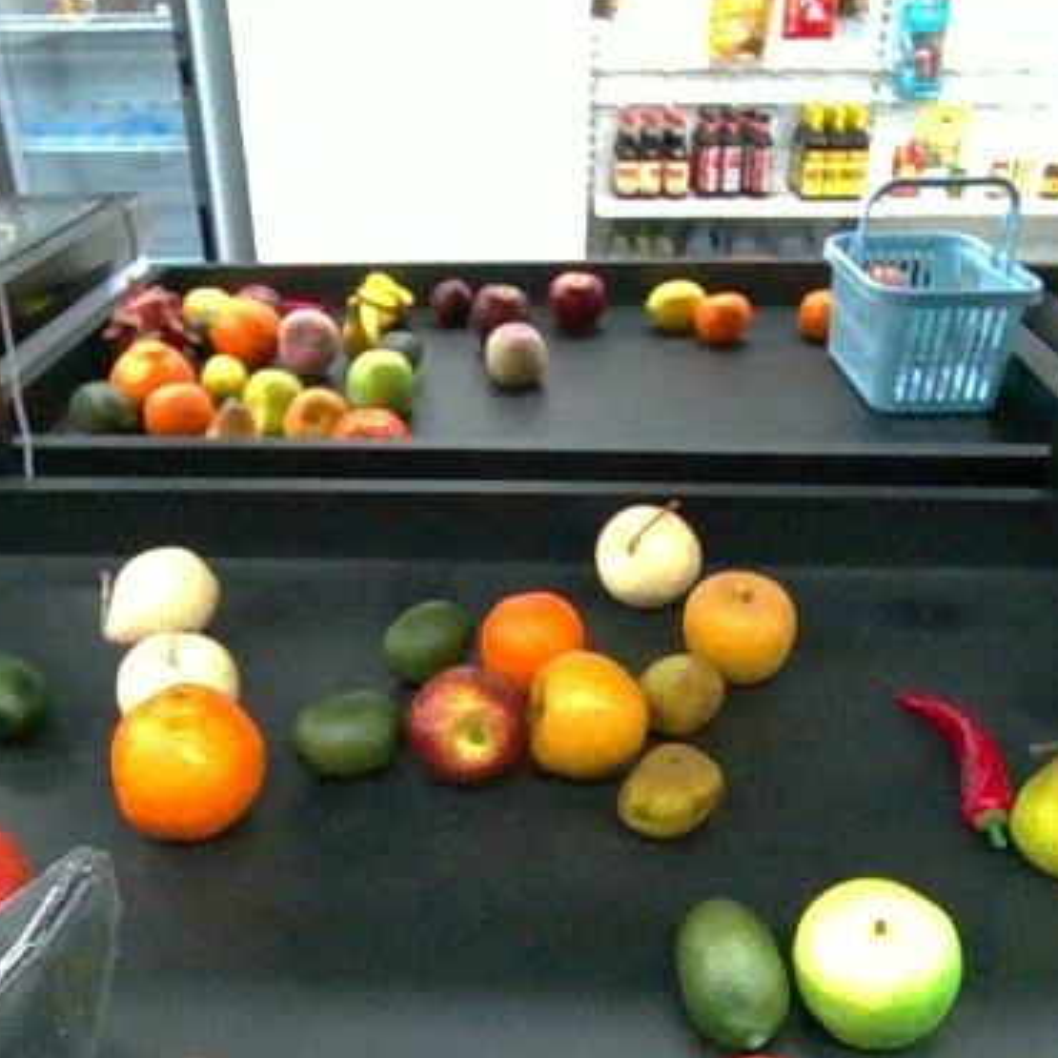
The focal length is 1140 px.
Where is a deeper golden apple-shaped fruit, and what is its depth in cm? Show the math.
Location: (739, 624)
Endpoints: (699, 584), (782, 666)
Span in the image = sqrt((782 - 699)**2 + (666 - 584)**2) = 117 px
Physical span ~ 9.2 cm
Depth = focal length * physical span / span in the image = 1140 * 9.2 / 117 = 89.6 cm
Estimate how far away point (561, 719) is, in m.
0.77
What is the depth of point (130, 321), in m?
1.62
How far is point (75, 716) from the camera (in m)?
0.86
